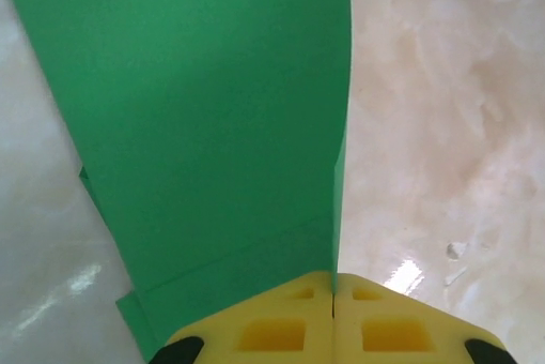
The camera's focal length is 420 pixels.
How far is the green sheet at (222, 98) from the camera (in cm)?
13.4
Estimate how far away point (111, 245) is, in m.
0.118
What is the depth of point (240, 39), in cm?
14.0
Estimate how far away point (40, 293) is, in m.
0.110
